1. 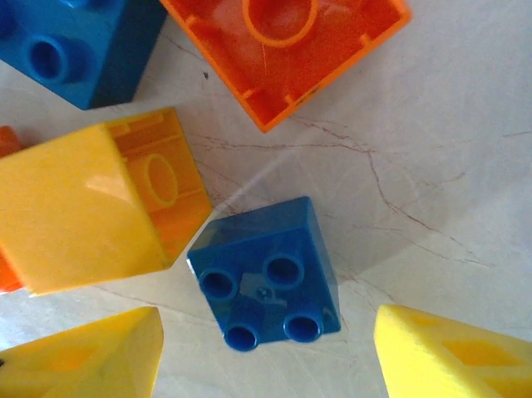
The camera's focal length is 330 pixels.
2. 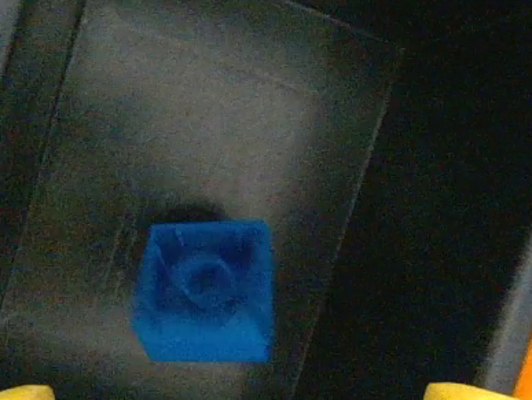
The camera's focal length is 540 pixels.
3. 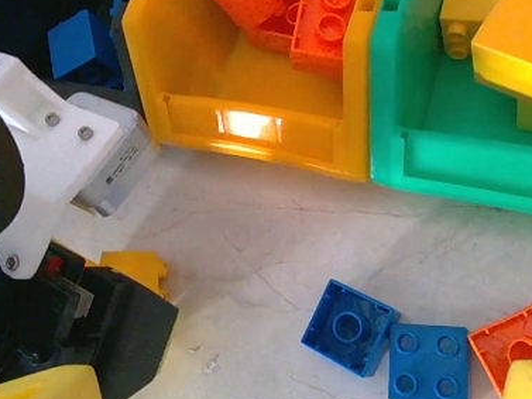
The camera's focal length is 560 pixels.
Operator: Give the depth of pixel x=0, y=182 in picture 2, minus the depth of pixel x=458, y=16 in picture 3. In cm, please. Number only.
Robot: -14.0
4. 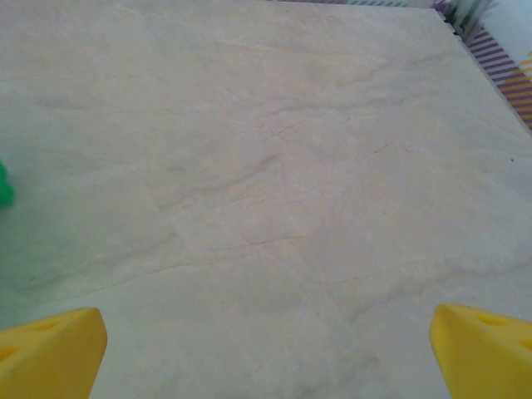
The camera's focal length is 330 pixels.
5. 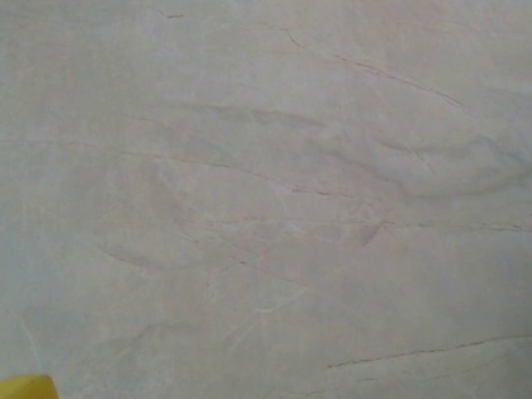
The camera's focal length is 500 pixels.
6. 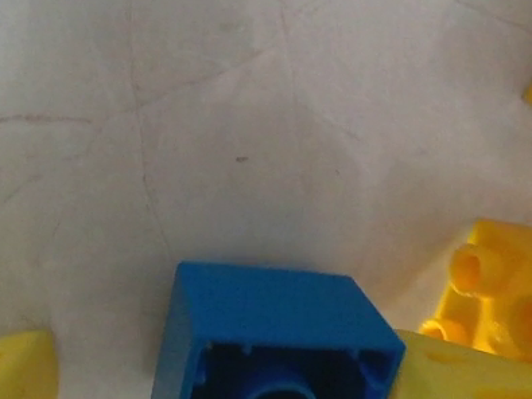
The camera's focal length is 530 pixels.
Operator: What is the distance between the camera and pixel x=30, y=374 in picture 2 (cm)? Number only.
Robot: 15.8
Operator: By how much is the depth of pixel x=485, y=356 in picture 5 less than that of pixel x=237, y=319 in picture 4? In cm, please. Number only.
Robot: 3.2
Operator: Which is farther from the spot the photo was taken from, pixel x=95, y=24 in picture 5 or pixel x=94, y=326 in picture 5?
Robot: pixel x=95, y=24 in picture 5
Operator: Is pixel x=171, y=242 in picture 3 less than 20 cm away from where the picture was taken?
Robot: no
